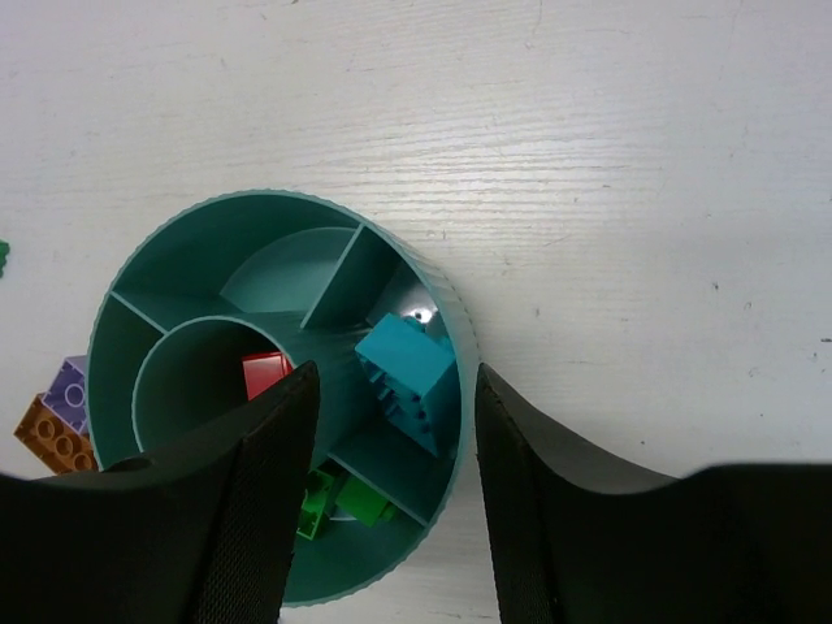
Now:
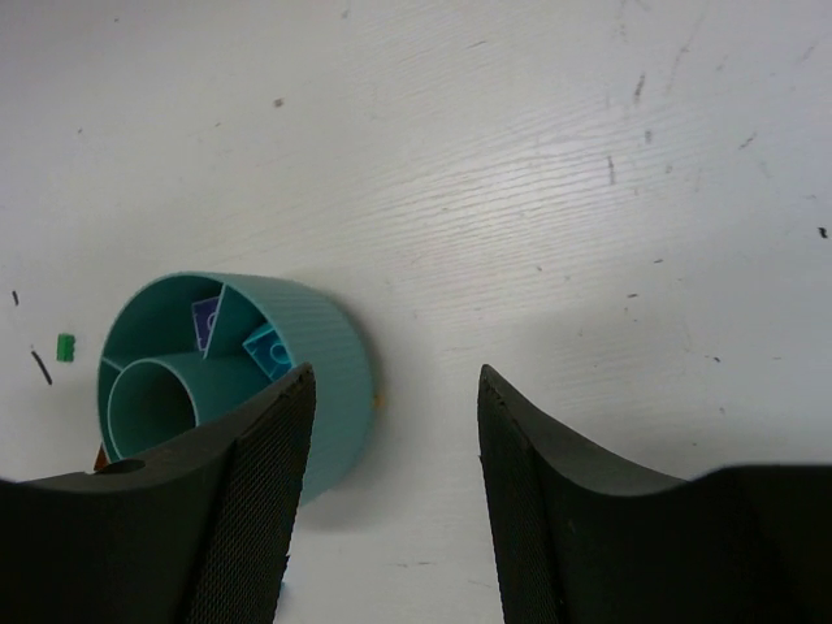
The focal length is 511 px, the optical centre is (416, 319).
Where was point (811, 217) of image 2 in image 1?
out of view
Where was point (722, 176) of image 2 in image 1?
out of view
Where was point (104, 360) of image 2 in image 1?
[114, 297]
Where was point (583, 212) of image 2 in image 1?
[787, 228]
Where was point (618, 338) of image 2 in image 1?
[797, 387]
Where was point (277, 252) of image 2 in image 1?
[354, 192]
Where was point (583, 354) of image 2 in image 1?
[749, 398]
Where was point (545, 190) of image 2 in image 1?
[744, 191]
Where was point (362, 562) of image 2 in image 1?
[398, 605]
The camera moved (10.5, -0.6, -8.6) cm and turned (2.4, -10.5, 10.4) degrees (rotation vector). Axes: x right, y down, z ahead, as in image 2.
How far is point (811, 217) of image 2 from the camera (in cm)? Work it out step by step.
In image 1: out of view, so can't triangulate
Estimated depth ~ 24.2 cm
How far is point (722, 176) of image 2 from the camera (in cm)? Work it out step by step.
In image 1: out of view, so can't triangulate
Estimated depth ~ 25.6 cm
